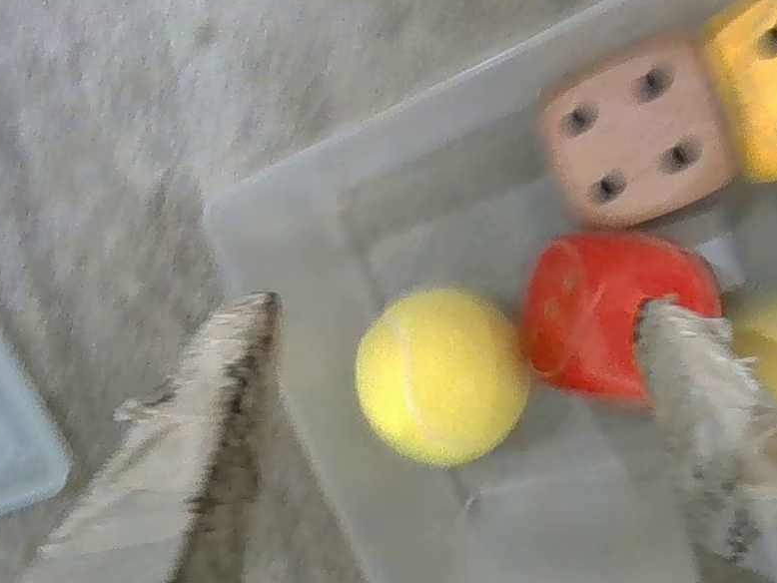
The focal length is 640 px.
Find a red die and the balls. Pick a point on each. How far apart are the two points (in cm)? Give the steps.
Red die: at (599, 301), depth: about 20.9 cm
Balls: at (440, 375), depth: about 22.6 cm
Offset in the image plane: about 5.7 cm
Depth offset = 22.6 - 20.9 = 1.7 cm
Distance = sqrt(offset in the image plane^2 + depth offset^2) = sqrt(5.7^2 + 1.7^2) = 5.9 cm
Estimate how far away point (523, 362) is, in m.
0.231
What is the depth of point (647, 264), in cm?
20.8
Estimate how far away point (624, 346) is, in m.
0.209
